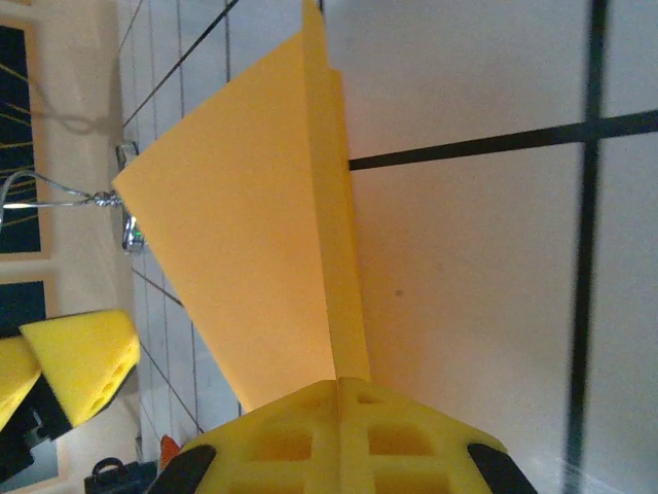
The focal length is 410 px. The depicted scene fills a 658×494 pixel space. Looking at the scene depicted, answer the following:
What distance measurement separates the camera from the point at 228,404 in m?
0.279

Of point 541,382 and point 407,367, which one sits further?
point 407,367

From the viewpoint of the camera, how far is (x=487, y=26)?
0.100 metres

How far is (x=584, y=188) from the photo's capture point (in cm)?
8.4

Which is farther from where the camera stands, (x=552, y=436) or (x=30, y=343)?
(x=30, y=343)

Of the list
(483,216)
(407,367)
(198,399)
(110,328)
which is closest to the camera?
(483,216)

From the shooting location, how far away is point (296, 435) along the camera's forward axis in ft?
0.231

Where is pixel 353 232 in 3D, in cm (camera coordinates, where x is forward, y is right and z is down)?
(15.0, 0.9, -0.7)

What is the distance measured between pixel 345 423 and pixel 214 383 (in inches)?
10.17

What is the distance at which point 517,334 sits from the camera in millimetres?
99

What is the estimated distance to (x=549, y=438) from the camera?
0.094 meters

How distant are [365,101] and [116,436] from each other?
0.725 meters

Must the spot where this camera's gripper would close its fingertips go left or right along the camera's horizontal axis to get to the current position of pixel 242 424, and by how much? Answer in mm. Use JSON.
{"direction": "left", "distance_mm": 17}

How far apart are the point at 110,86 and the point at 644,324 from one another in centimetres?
72.0

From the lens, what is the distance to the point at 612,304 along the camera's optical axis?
3.21 inches

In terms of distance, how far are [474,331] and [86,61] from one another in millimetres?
701

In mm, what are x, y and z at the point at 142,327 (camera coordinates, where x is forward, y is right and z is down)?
(552, -254, 104)

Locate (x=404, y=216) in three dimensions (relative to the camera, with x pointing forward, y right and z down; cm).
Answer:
(12.8, 2.4, -1.1)

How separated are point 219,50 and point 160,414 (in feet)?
1.381

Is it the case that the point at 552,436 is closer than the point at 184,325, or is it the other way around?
the point at 552,436

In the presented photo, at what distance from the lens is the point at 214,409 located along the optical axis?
1.004 ft

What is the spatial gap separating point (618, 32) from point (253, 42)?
0.573 feet

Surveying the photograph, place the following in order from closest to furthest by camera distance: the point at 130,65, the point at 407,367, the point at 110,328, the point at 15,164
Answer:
the point at 407,367, the point at 110,328, the point at 130,65, the point at 15,164

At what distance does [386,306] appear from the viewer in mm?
138

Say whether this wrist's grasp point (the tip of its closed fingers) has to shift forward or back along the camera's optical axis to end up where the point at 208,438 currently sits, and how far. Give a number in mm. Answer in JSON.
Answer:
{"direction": "back", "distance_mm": 27}

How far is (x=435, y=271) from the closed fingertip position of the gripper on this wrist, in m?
0.049

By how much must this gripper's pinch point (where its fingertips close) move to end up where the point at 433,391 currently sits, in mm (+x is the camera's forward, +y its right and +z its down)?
(30, 30, 8)
